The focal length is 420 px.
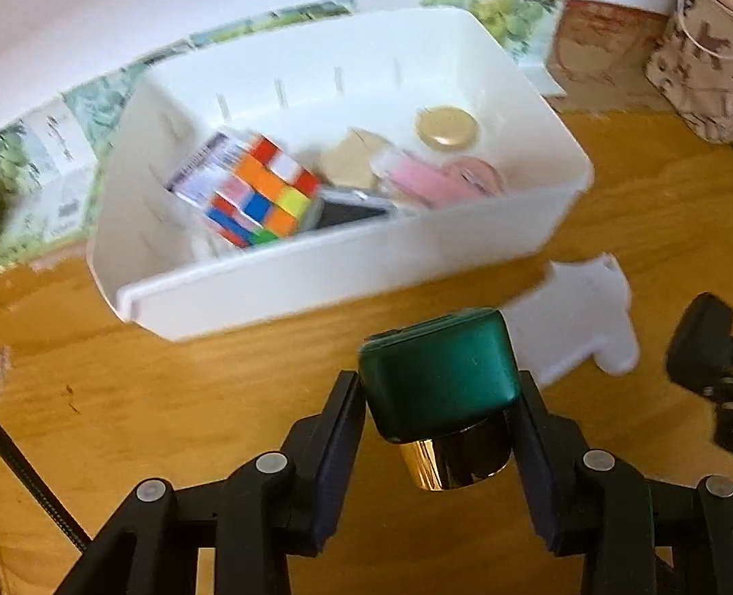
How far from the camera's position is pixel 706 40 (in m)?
0.273

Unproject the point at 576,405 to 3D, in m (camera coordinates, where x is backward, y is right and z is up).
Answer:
(-0.240, 0.134, -0.073)

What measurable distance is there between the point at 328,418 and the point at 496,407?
0.131 feet

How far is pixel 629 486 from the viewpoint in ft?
0.203

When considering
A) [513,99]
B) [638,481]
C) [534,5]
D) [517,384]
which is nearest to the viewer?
[638,481]

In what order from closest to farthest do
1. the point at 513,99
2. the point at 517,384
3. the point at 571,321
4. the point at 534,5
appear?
the point at 517,384 < the point at 571,321 < the point at 513,99 < the point at 534,5

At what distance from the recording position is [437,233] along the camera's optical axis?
8.99 inches

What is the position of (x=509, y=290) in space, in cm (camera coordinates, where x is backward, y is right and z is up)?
(-28.2, 10.0, 0.5)

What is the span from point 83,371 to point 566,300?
0.361m

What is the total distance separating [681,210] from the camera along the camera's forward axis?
0.305 m

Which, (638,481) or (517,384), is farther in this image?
(517,384)

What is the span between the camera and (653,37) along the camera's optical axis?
361 millimetres

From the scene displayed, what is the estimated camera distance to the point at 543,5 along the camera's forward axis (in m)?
0.322

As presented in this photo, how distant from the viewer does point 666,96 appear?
0.379 meters

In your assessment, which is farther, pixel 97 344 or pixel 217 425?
pixel 97 344

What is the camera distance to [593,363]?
252 mm

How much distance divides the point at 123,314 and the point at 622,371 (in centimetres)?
31.8

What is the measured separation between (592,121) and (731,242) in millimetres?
193

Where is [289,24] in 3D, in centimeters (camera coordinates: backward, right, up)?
(-31.7, -7.9, 24.3)

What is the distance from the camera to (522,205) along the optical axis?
0.219m

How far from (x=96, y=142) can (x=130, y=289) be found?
28.4 centimetres

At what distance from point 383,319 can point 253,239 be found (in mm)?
104
